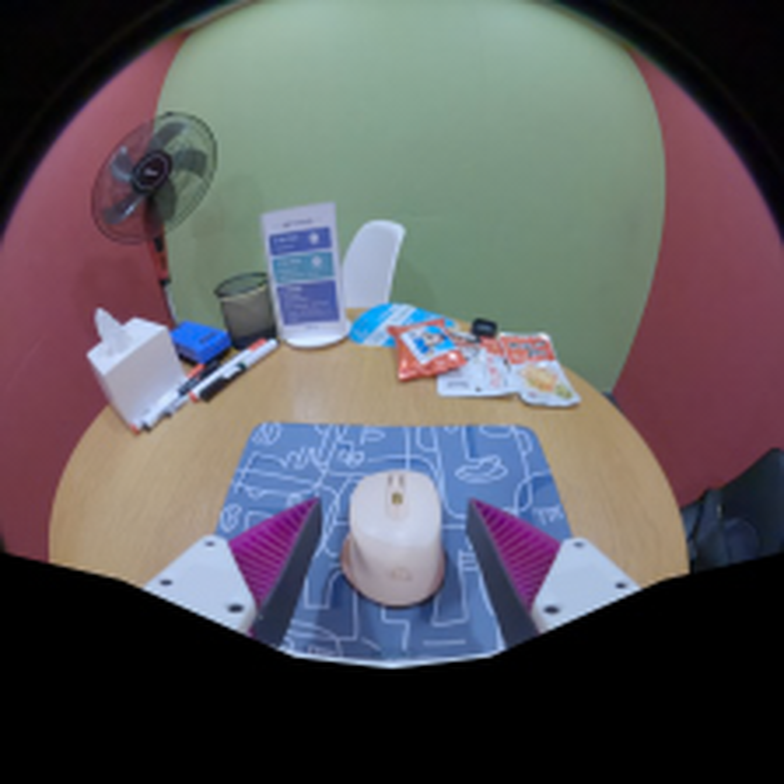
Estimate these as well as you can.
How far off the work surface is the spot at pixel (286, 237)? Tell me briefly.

Its height is 16.0cm.

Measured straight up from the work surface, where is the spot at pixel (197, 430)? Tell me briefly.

Its height is 0.0cm.

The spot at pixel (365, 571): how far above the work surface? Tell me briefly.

Its height is 3.1cm.

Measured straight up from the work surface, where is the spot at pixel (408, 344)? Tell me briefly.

It's 2.7cm up.

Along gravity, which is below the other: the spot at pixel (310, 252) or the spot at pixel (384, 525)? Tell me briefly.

It's the spot at pixel (384, 525).

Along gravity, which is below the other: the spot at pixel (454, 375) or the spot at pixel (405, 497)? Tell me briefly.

It's the spot at pixel (454, 375).

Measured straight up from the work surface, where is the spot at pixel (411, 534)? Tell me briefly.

Its height is 4.4cm.

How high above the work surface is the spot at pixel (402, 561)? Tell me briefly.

Its height is 4.0cm.

